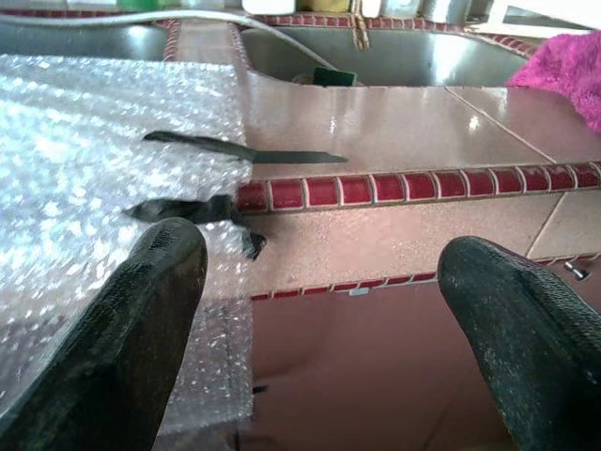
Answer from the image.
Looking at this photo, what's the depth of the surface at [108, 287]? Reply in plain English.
That's 7 centimetres.
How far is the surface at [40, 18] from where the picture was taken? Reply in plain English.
Estimated at 51 centimetres.
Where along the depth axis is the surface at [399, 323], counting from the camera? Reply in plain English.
Roughly 39 centimetres.
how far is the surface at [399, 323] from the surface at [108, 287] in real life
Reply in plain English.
roughly 36 centimetres
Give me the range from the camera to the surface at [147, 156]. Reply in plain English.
Estimated at 19 centimetres.
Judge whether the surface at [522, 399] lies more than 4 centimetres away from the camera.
yep
